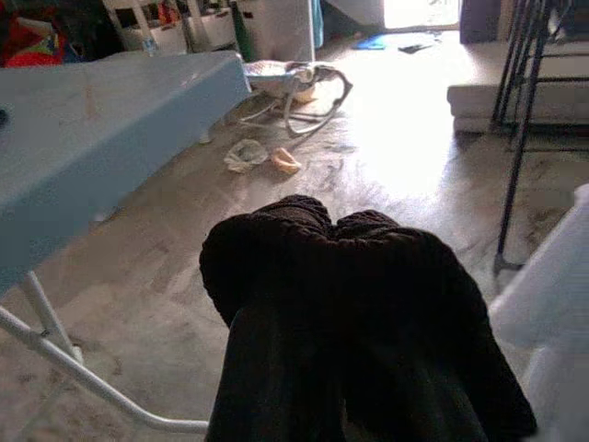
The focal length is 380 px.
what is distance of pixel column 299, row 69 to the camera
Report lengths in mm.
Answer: 1583 mm
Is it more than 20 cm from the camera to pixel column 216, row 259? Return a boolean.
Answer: false
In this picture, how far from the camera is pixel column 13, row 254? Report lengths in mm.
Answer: 220 mm
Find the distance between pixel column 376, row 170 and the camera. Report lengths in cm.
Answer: 139.6 cm
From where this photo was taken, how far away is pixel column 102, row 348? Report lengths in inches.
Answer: 37.9 in
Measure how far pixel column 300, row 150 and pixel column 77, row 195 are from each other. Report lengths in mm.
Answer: 1392 mm
